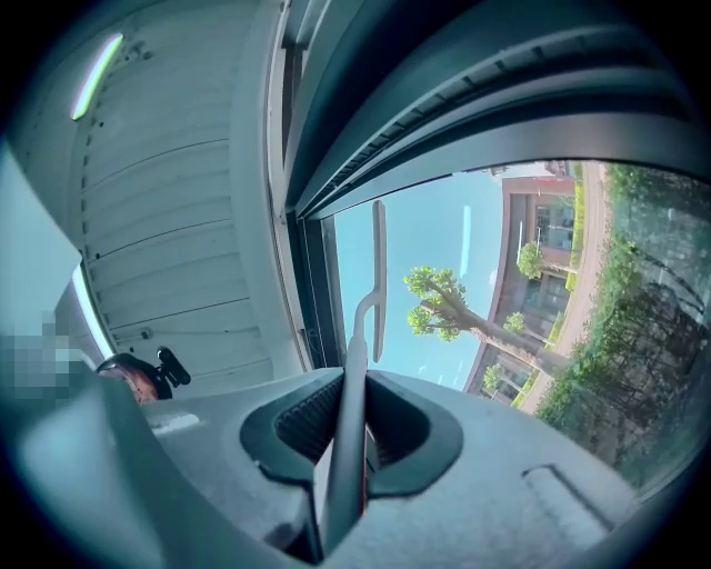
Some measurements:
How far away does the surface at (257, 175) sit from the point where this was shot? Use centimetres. About 92cm
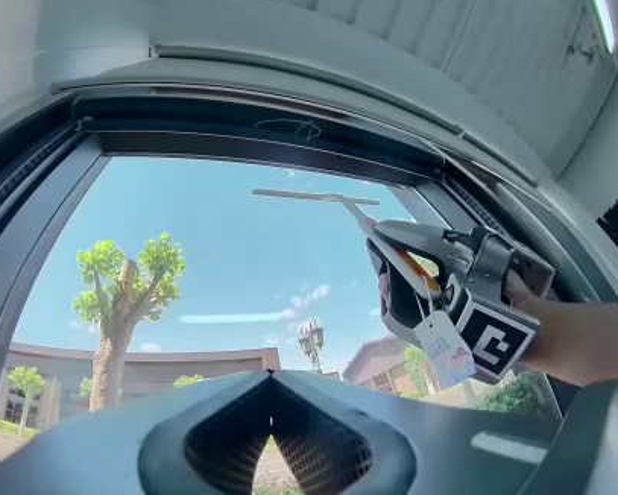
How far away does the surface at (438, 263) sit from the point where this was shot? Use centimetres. About 21cm
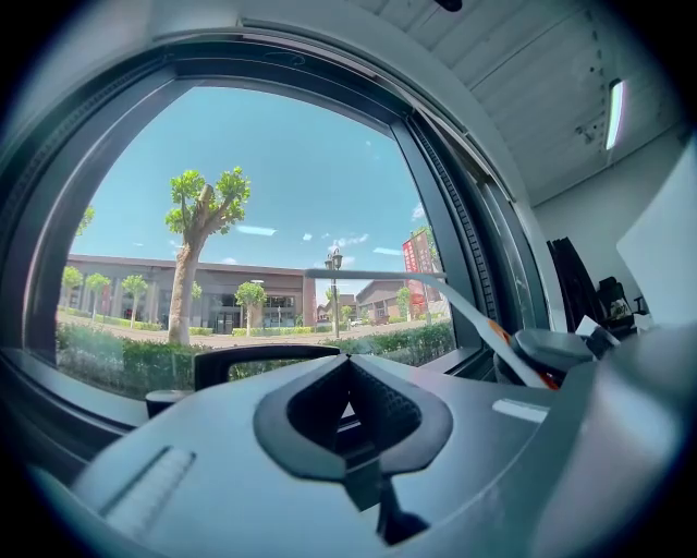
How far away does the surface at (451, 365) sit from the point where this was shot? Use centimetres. About 18cm
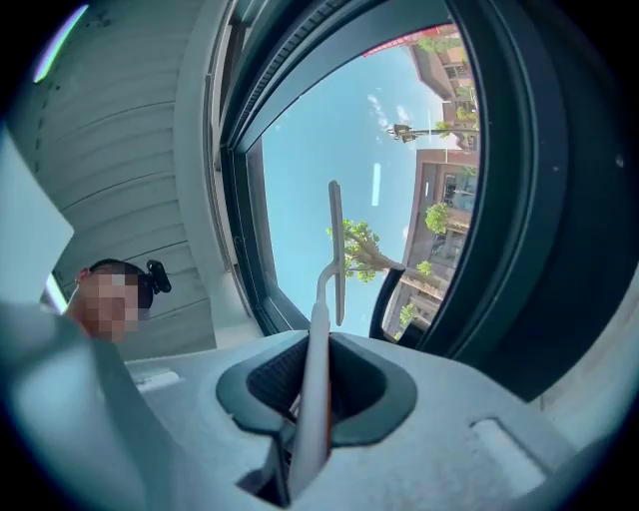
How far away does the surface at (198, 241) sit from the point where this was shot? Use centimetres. About 113cm
